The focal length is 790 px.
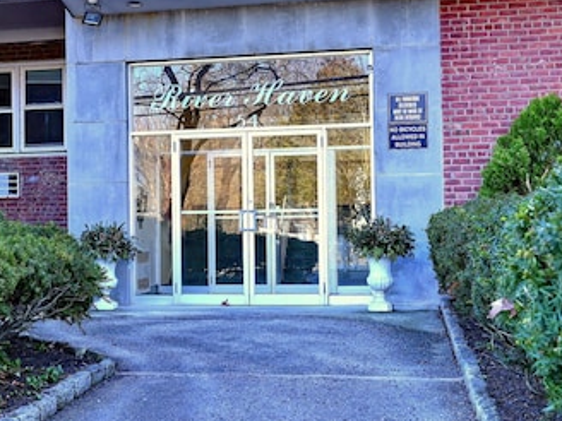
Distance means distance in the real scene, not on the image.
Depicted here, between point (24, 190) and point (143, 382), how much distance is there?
300 inches

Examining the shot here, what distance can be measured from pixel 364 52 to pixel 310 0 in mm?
977

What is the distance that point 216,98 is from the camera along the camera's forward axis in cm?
1099

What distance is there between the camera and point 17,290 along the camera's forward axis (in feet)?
18.0

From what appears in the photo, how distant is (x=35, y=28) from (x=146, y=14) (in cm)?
319

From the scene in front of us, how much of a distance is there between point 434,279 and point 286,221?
2174 millimetres

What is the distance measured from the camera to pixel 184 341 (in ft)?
26.2

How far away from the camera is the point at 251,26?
1066 centimetres

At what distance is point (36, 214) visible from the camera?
1294 cm

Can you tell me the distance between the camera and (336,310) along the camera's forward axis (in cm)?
1012

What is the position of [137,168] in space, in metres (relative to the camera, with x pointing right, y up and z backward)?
(-2.02, 0.59, -11.01)

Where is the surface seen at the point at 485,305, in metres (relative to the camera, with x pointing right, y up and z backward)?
(1.45, -0.68, -5.65)

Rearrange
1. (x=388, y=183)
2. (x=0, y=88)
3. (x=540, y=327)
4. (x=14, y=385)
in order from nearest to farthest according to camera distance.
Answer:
(x=540, y=327) → (x=14, y=385) → (x=388, y=183) → (x=0, y=88)

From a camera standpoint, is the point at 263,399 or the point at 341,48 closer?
the point at 263,399

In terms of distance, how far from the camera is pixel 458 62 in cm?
1035

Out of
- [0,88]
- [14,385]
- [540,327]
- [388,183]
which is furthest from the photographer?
[0,88]

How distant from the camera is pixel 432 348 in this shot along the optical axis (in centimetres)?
759

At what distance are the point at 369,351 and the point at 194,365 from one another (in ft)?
5.53

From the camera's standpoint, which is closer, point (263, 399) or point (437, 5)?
point (263, 399)

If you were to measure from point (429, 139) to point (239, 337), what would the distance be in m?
3.89

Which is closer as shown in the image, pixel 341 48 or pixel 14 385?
pixel 14 385

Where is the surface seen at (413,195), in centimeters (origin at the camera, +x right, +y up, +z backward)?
(170, 18, -1027)

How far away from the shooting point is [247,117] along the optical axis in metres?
11.0
